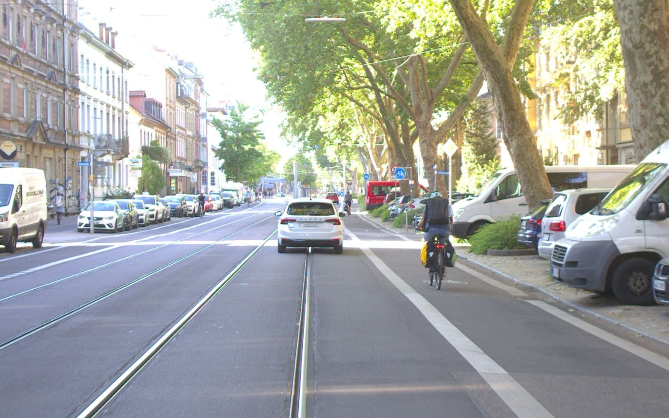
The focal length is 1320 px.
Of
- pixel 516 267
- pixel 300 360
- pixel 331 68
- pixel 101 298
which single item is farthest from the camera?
pixel 331 68

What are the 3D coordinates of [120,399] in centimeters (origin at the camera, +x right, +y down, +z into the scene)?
(-163, 144, 1010)

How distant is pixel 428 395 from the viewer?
10.1 metres

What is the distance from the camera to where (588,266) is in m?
18.6

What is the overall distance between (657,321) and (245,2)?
43.5m

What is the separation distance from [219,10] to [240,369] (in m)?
49.3

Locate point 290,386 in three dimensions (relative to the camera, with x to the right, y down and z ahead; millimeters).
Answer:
(-350, 1393, 10452)

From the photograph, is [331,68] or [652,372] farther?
[331,68]

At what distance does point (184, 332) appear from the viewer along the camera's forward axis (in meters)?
14.7

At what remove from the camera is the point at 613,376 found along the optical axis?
11.6 meters

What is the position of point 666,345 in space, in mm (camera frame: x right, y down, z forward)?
(3643, 1488, 14563)

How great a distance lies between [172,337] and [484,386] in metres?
4.60

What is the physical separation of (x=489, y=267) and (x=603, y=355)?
1584 centimetres

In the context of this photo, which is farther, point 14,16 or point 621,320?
point 14,16

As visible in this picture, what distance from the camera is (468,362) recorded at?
39.9 ft

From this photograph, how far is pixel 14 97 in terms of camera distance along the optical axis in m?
65.2

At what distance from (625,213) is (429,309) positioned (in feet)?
10.5

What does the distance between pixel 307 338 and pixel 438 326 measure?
6.42ft

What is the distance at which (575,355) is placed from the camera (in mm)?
13142

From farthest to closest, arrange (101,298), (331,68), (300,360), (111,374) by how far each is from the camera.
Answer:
1. (331,68)
2. (101,298)
3. (300,360)
4. (111,374)

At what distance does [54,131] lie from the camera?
7342cm

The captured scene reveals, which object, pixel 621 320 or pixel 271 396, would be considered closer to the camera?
pixel 271 396

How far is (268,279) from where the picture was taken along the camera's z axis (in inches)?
916
